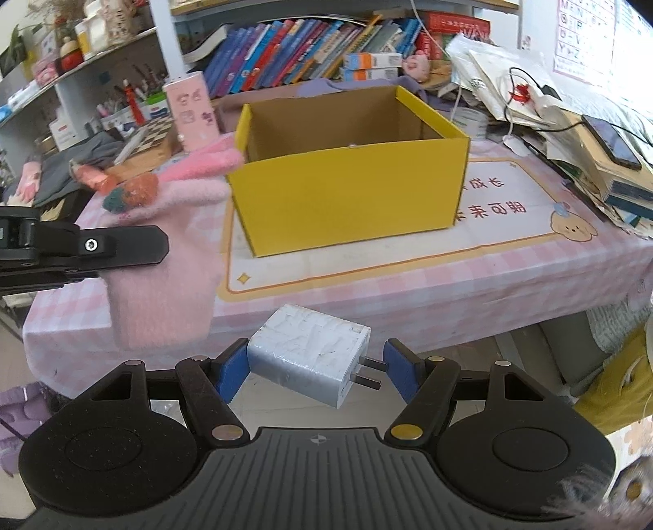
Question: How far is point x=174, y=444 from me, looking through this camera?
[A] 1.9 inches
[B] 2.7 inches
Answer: A

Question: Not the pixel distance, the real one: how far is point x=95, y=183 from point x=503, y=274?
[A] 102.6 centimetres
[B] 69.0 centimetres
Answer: B

